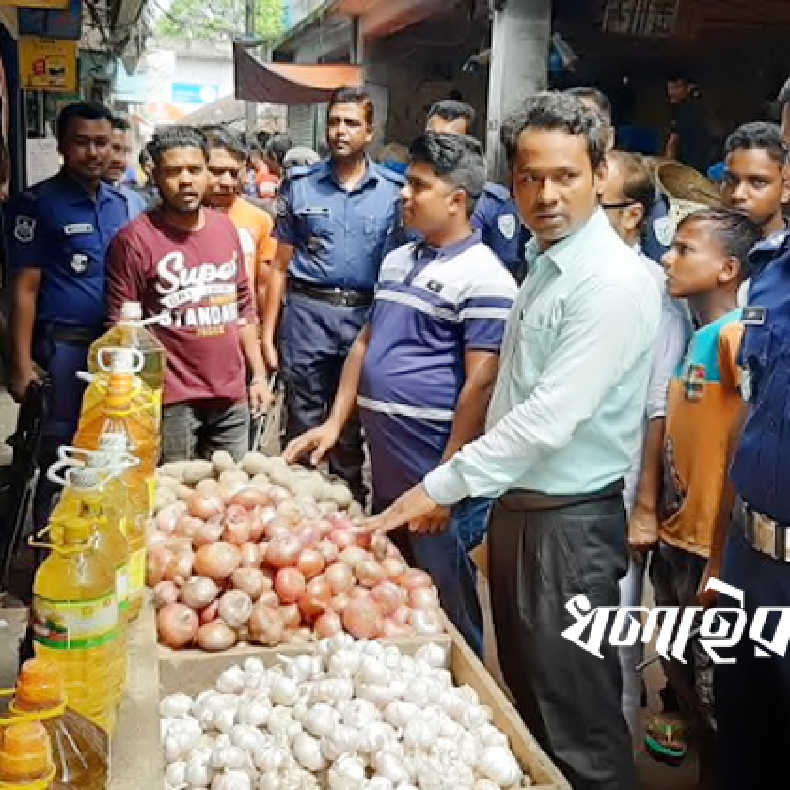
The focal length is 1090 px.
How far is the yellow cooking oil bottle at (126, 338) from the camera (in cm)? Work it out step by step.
Edges: (125, 303), (161, 389)
Actual size ≈ 27.8 cm
Apparent size = √((161 - 125)² + (389 - 303)²) = 93 px
Distance from the camera = focal length × actual size / apparent size = 1090 × 27.8 / 93 = 325.8 cm
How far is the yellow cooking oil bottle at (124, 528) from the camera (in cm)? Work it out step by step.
Edges: (121, 432), (126, 617)
Actual size ≈ 38.7 cm
Apparent size = √((126 - 121)² + (617 - 432)²) = 185 px
Distance from the camera = focal length × actual size / apparent size = 1090 × 38.7 / 185 = 228.0 cm
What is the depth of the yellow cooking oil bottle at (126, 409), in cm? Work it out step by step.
Edges: (104, 347), (147, 480)
Actual size ≈ 32.2 cm
Apparent size = √((147 - 104)² + (480 - 347)²) = 140 px
Distance from the camera = focal length × actual size / apparent size = 1090 × 32.2 / 140 = 250.7 cm
